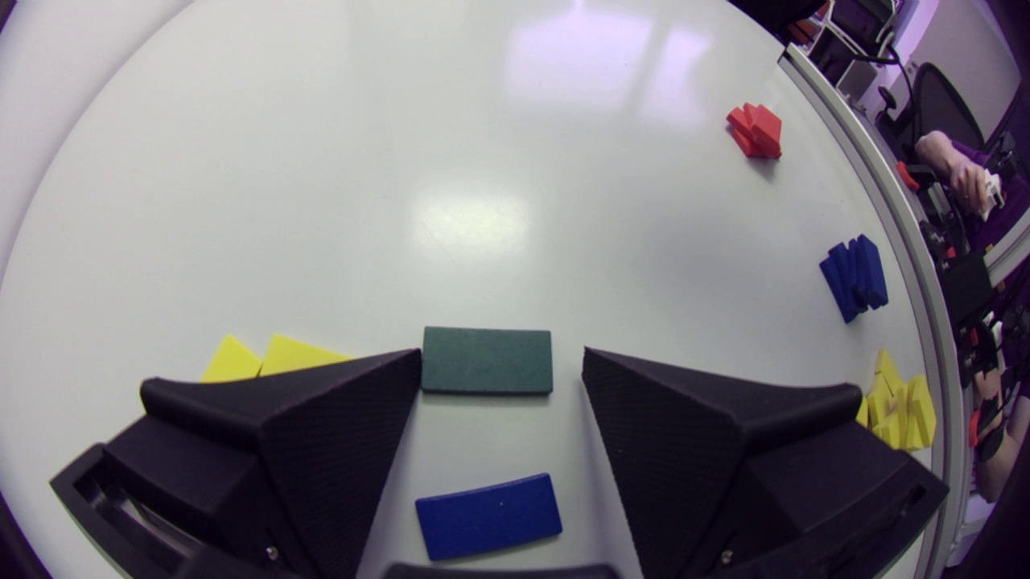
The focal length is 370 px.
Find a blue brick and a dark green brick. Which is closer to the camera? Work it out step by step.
Blue brick: at (487, 515), depth ~ 9.0 cm
Dark green brick: at (487, 371), depth ~ 11.2 cm
Depths: 9.0 < 11.2
Closer: blue brick
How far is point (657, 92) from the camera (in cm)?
21.0
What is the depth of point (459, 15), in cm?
23.6
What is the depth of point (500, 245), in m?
0.14
